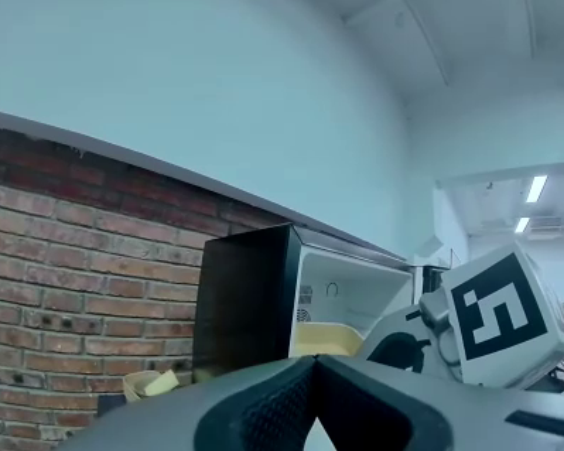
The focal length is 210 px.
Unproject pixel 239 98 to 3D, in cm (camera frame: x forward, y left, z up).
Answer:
(71.7, 15.7, 45.3)

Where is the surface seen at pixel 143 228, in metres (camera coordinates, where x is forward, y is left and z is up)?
(0.605, 0.422, 0.000)

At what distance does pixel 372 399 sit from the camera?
57 millimetres

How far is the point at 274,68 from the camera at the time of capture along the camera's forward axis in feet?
2.741

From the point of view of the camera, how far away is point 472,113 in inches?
54.75

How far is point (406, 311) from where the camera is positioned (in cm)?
16.8

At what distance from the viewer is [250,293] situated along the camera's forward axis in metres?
0.285

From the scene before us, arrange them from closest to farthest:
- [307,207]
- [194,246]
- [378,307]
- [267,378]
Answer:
1. [267,378]
2. [378,307]
3. [194,246]
4. [307,207]

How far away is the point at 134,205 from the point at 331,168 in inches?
32.22

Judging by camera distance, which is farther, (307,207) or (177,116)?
(307,207)

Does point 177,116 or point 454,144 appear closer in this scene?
point 177,116

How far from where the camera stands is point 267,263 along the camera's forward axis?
266 millimetres

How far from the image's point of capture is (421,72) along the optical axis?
1.606 meters

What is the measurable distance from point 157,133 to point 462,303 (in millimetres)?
703

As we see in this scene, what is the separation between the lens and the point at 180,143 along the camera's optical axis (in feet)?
1.901

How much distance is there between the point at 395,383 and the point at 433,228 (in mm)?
1805

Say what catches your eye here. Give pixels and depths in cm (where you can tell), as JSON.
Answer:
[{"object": "container", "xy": [321, 340]}, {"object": "fridge", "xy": [242, 301], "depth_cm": 29.9}]

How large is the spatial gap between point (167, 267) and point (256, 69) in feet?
2.625
